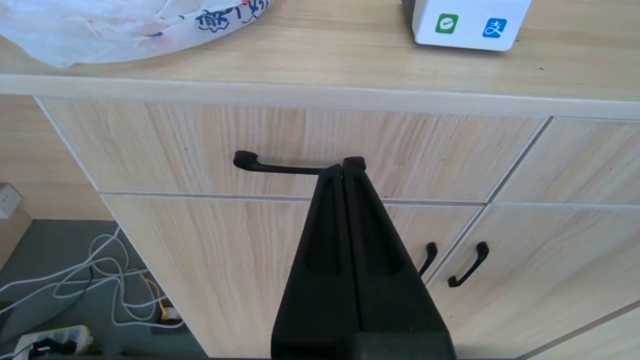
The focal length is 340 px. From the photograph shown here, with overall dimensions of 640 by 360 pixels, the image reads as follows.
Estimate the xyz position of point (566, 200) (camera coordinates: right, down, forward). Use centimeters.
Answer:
(29.1, 2.4, 40.1)

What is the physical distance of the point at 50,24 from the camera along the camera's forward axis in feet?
0.803

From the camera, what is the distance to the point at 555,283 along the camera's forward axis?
0.594m

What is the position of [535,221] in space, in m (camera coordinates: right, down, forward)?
(0.276, 0.053, 0.436)

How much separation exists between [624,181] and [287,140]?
14.74 inches

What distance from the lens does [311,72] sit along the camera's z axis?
284 millimetres

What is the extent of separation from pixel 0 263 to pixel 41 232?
139 millimetres

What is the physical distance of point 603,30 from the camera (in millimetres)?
375

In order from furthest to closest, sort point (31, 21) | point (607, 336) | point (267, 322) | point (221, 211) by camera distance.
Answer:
point (607, 336) > point (267, 322) > point (221, 211) > point (31, 21)

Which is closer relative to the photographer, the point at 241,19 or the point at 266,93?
the point at 266,93

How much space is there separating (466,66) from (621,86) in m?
0.138

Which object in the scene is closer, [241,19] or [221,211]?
[241,19]

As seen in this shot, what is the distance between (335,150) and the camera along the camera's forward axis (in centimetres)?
32.3

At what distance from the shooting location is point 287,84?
273mm

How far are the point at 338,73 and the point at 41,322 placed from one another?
1258 mm

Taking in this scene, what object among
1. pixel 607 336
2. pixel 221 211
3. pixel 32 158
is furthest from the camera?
pixel 32 158

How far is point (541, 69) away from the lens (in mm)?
314

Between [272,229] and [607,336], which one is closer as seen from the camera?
[272,229]

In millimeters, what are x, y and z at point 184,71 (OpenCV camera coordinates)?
(-107, -87, 275)

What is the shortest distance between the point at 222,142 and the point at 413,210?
232mm

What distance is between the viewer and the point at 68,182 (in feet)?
3.596

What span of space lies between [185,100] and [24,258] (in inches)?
50.69

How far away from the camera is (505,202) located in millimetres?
400
